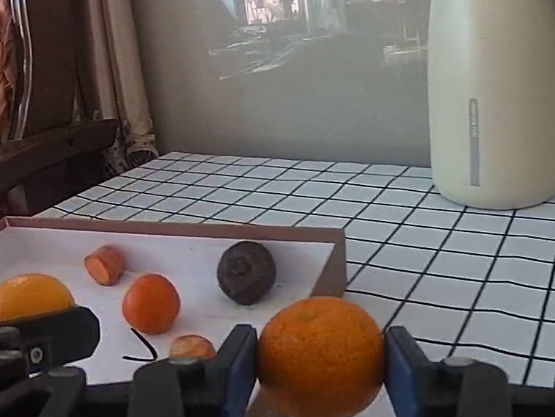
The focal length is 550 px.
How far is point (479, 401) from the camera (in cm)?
8.1
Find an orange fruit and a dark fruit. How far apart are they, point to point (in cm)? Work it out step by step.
Orange fruit: pixel (320, 354), depth: about 12.6 cm
Dark fruit: pixel (246, 272), depth: about 37.4 cm
Gap across the image: about 5.2 cm
Depth gap = 37.4 - 12.6 = 24.8 cm
Distance = sqrt(gap across the image^2 + depth gap^2) = sqrt(5.2^2 + 24.8^2) = 25.3 cm
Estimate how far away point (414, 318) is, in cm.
34.9
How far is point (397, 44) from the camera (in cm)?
62.4
